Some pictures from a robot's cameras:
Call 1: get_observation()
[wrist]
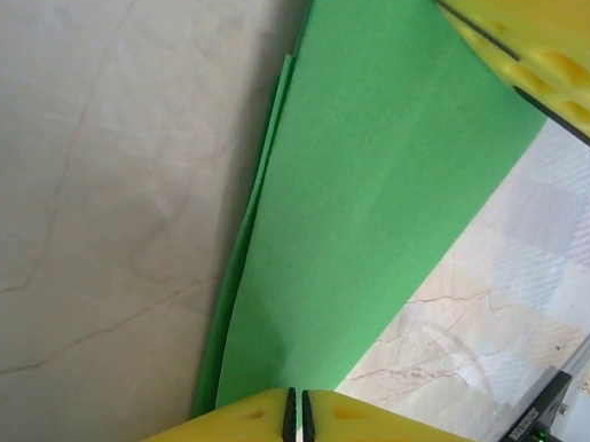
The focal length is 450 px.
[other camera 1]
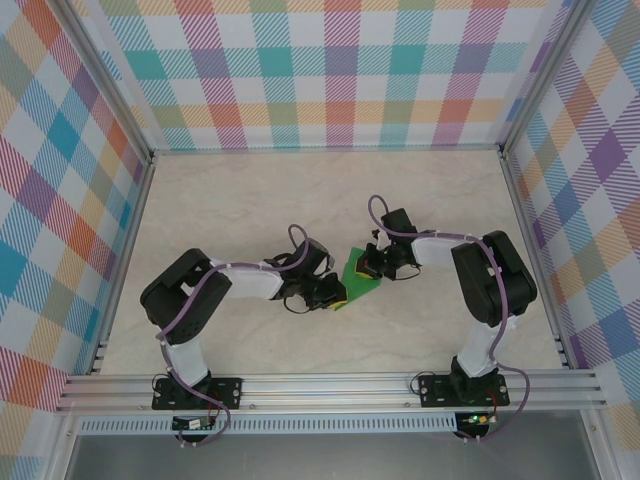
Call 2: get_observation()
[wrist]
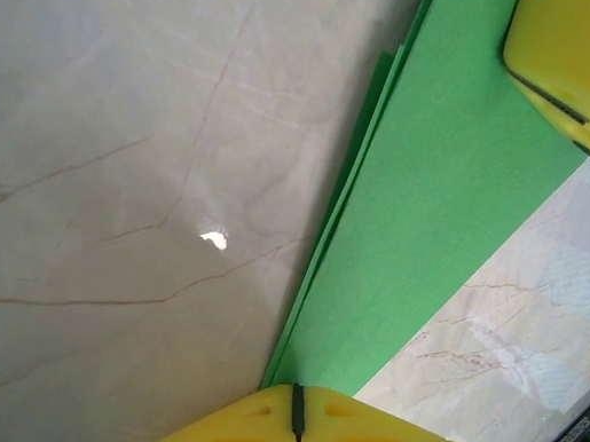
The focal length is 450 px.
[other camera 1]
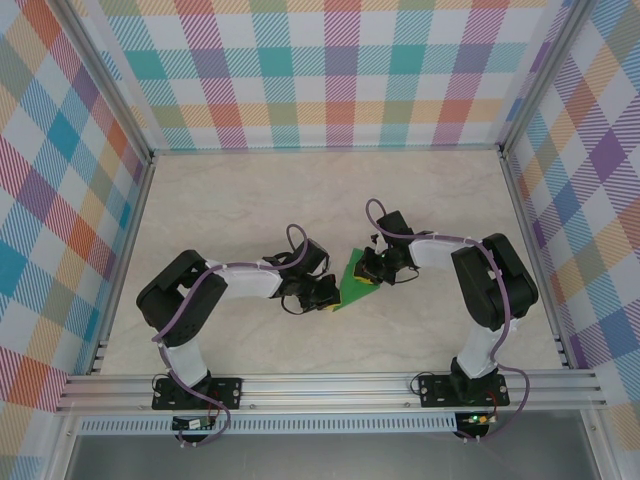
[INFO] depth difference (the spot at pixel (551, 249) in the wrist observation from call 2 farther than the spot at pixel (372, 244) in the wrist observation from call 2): 0.069 m
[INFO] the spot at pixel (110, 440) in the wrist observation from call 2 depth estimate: 0.069 m
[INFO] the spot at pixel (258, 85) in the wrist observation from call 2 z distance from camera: 0.063 m
